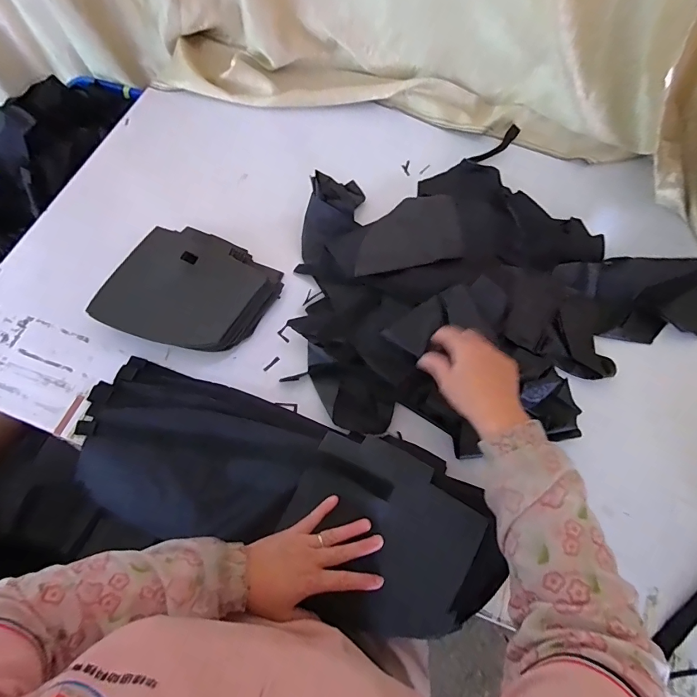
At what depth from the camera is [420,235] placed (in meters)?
0.643

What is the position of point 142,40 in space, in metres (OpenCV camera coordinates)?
(-0.499, -0.745, 0.974)

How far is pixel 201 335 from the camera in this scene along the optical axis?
58.5 cm

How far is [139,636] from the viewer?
1.013 ft

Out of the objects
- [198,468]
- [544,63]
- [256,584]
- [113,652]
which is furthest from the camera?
[544,63]

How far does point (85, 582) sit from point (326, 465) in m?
0.265

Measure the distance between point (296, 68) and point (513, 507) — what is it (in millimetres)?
925

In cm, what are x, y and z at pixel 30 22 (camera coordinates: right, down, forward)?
(-76.0, -78.1, 96.4)

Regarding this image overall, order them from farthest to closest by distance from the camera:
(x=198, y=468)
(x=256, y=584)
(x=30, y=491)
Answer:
1. (x=30, y=491)
2. (x=198, y=468)
3. (x=256, y=584)

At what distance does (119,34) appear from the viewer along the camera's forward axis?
963 millimetres

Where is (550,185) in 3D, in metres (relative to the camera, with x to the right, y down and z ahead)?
(0.361, -0.291, 0.717)

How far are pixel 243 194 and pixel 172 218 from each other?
136 millimetres

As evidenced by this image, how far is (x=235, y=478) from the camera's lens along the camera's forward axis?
53.9cm

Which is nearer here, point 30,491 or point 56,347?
point 56,347

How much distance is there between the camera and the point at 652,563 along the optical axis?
1.659ft

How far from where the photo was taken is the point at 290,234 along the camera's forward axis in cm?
76.7

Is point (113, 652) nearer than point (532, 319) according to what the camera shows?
Yes

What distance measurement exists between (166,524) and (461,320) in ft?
1.611

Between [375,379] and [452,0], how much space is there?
680 millimetres

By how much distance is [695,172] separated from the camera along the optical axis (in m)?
0.686

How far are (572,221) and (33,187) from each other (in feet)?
3.809

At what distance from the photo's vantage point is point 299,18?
77.3cm

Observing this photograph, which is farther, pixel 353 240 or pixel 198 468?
pixel 353 240
